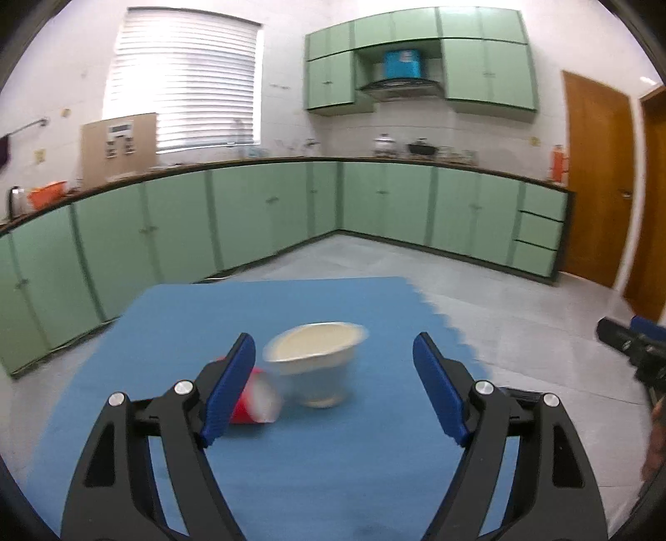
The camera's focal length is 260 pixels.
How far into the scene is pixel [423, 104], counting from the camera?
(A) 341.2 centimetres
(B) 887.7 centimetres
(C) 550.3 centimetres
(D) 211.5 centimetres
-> (D)
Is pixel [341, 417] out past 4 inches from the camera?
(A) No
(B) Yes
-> (B)
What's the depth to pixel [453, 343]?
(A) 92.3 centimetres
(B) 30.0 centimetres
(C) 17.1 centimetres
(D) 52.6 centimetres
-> (B)
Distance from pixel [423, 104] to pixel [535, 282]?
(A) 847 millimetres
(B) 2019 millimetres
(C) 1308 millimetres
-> (B)
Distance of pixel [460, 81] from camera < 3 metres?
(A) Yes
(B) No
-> (A)
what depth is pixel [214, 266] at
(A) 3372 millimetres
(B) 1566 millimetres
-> (B)
